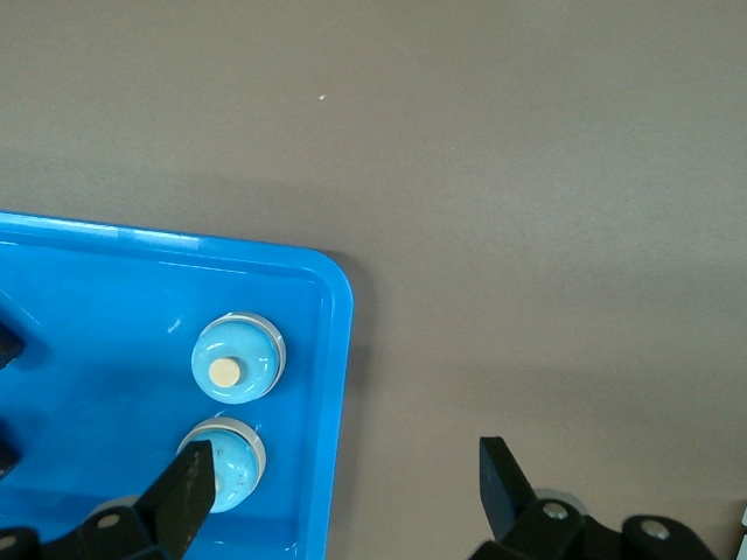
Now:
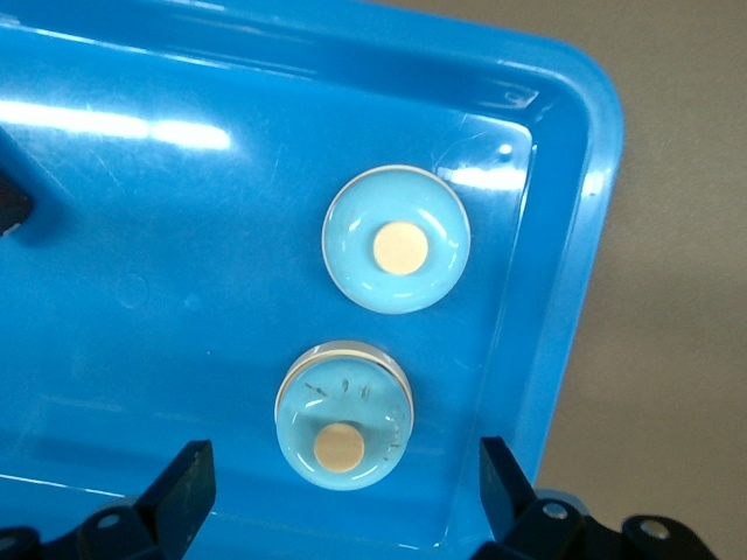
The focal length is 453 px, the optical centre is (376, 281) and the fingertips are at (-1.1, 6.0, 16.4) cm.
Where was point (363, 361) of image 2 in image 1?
[225, 431]
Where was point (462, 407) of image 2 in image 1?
[297, 454]
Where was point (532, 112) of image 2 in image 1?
[311, 279]
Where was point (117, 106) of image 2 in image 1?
[71, 285]
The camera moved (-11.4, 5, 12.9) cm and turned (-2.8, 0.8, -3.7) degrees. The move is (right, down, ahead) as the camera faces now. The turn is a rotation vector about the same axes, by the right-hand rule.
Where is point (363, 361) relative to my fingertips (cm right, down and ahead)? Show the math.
Same point in image 1: (225, 431)
Lens distortion: small
With the camera's turn undone = (225, 431) rotated by (2.8, -0.8, 3.7) degrees = (212, 397)
Parallax in x = 212 - 363 = -151 px
Pixels from centre = 212 - 376 = -164 px
Depth = (focal length * move right - pixels from centre * move ahead) / parallax = (453 * (-11.4) - (-164) * 12.9) / (-151) = (-5164.2 - (-2115.6)) / (-151) = -3048.6 / (-151) = 20.2 cm
Right of the camera = (x - centre x) * depth / focal length = (363 - 376) * 20.2 / 453 = -0.6 cm
Down from the camera = (y - centre y) * depth / focal length = (361 - 281) * 20.2 / 453 = 3.6 cm
From the fingertips = (right, down, depth) - fingertips = (-0.6, 3.6, 20.2) - (-1.1, 6.0, 16.4) = (0.5, -2.4, 3.8) cm
Between the fingers? no
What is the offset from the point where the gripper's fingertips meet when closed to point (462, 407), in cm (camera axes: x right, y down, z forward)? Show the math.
Same point in image 1: (297, 454)
Lens distortion: small
With the camera's turn undone = (297, 454) rotated by (2.8, -0.8, 3.7) degrees = (282, 424)
Parallax in x = 282 - 462 = -180 px
Pixels from centre = 282 - 376 = -94 px
Depth = (focal length * move right - pixels from centre * move ahead) / parallax = (453 * (-11.4) - (-94) * 12.9) / (-180) = (-5164.2 - (-1212.6)) / (-180) = -3951.6 / (-180) = 22.0 cm
Right of the camera = (x - centre x) * depth / focal length = (462 - 376) * 22.0 / 453 = 4.2 cm
Down from the camera = (y - centre y) * depth / focal length = (407 - 281) * 22.0 / 453 = 6.1 cm
From the fingertips = (right, down, depth) - fingertips = (4.2, 6.1, 22.0) - (-1.1, 6.0, 16.4) = (5.3, 0.1, 5.6) cm
Between the fingers? no
